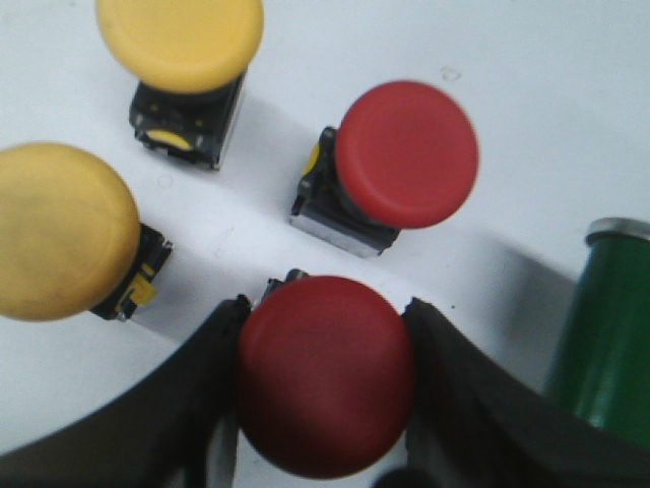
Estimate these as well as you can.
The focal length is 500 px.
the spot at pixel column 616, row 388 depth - 13.7 centimetres
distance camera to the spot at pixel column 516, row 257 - 21.3 centimetres
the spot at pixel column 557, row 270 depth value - 21.6 centimetres
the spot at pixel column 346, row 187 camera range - 12.6 centimetres
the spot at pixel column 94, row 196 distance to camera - 10.9 centimetres
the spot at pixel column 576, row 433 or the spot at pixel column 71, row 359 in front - the spot at pixel column 576, row 433
